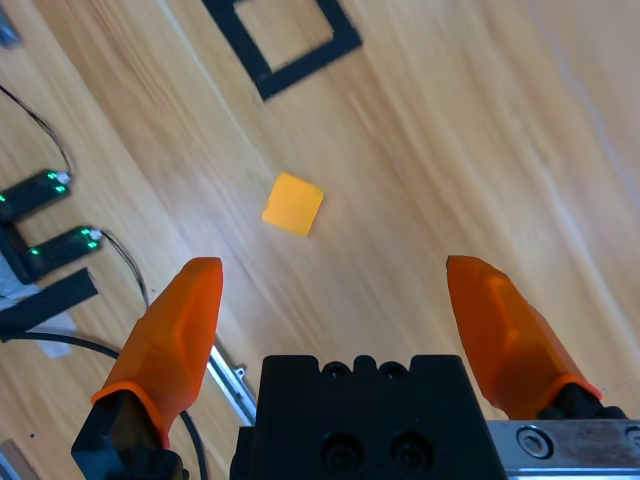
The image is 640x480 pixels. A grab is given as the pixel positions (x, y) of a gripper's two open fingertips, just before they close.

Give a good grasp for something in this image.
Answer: [[259, 190], [326, 219]]

